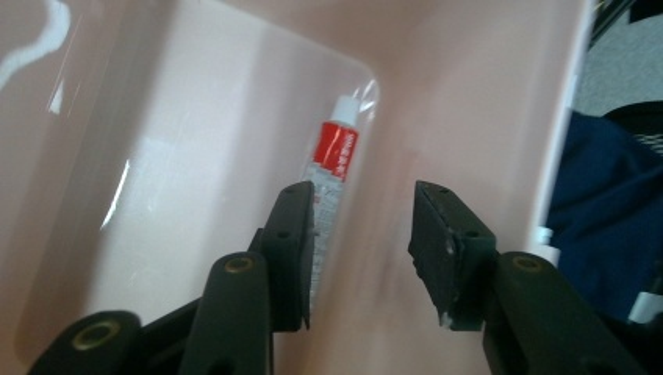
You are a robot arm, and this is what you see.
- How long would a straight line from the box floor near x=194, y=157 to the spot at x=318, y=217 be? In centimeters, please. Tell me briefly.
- Straight line: 7.4 cm.
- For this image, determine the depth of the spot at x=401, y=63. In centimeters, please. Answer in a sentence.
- It's 18.7 cm away.
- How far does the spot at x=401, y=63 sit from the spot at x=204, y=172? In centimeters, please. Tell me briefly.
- Straight line: 12.3 cm.
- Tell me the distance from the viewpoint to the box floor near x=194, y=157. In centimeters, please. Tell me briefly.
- Looks like 18.0 cm.
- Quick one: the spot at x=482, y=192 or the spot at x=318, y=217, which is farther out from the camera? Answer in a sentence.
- The more distant is the spot at x=318, y=217.
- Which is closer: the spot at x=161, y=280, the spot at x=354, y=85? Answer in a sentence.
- It's the spot at x=161, y=280.
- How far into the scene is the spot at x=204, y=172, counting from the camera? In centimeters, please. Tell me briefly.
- Around 18.2 cm.
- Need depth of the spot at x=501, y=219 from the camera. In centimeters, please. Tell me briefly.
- Maybe 10.2 cm.
